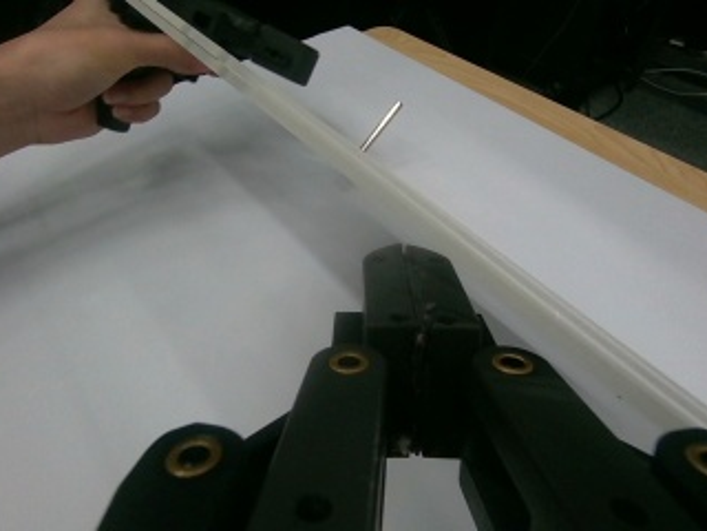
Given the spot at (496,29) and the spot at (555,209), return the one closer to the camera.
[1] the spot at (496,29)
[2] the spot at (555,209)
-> 2
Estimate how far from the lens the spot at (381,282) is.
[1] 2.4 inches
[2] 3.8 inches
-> 2
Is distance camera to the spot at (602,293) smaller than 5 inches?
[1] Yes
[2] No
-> 2
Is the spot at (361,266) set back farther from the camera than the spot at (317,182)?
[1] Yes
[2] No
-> 2
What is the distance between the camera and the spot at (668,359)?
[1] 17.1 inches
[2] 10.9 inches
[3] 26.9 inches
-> 2
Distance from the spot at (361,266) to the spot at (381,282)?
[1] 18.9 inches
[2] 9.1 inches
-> 2
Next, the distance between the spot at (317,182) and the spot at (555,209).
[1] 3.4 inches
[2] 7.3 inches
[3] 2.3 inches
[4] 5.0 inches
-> 2
